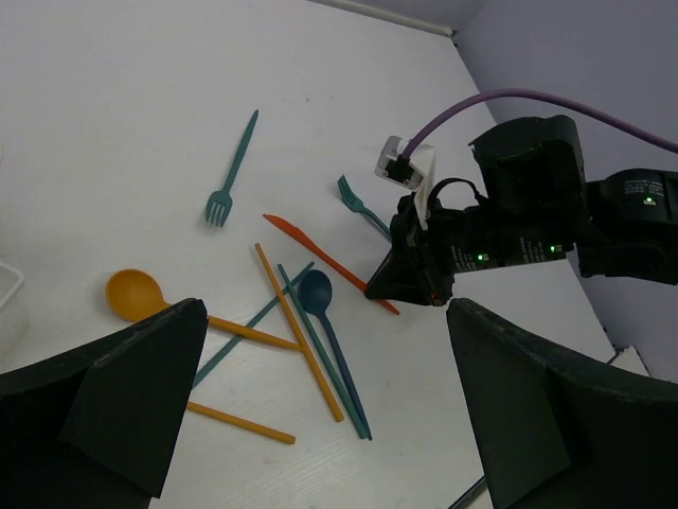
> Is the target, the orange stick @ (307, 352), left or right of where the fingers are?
left
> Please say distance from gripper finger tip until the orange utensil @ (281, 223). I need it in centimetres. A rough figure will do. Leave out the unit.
30
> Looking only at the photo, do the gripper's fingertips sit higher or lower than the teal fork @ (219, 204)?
lower
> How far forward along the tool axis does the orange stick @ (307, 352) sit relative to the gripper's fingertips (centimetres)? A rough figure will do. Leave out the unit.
10
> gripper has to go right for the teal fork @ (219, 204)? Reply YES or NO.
NO
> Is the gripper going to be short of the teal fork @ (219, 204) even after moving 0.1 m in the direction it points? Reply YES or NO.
YES
